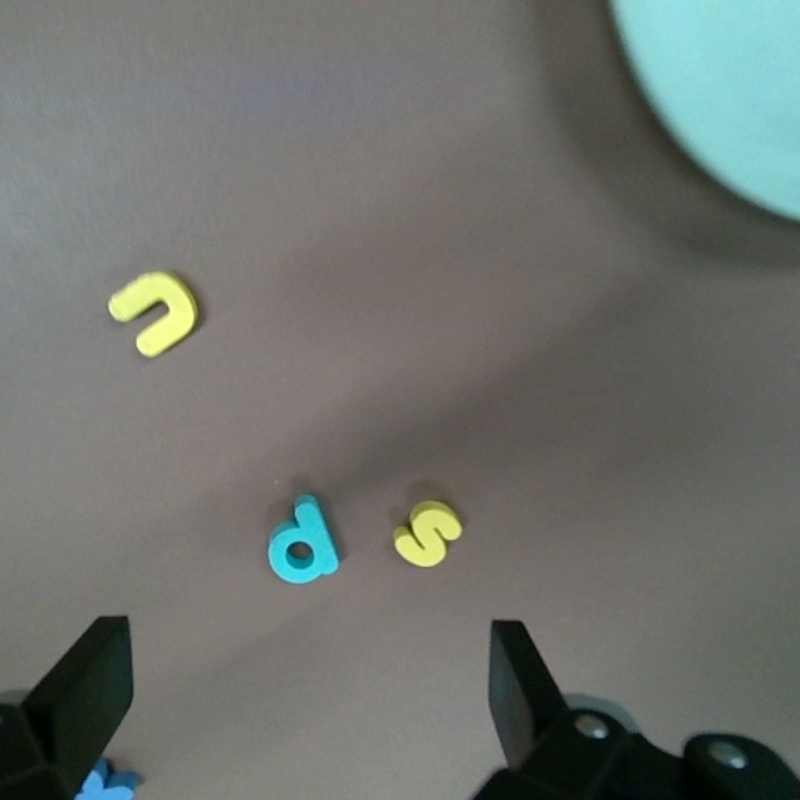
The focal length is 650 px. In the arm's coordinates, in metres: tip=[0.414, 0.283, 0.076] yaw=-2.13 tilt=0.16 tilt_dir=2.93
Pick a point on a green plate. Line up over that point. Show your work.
Green plate: at (770, 100)
Where the gripper would land: (315, 506)
Error right in the picture ≈ 0.154 m
Error up in the picture ≈ 0.139 m
Picture right, in the arm's axes = (cos(yaw), sin(yaw)) = (cos(-2.13), sin(-2.13)) = (-0.531, -0.848)
Picture up, in the arm's axes = (-sin(yaw), cos(yaw)) = (0.848, -0.531)
Move = error right · picture right + error up · picture up = 0.154 · (-0.531, -0.848) + 0.139 · (0.848, -0.531) = (0.036, -0.204) m
Target = tip + move = (0.414, 0.283) + (0.036, -0.204) = (0.450, 0.079) m
Length of the move = √(0.036² + (-0.204)²) = 0.207 m
Lined up to begin with (within 0.02 m)? 0.207 ≥ 0.02, so no
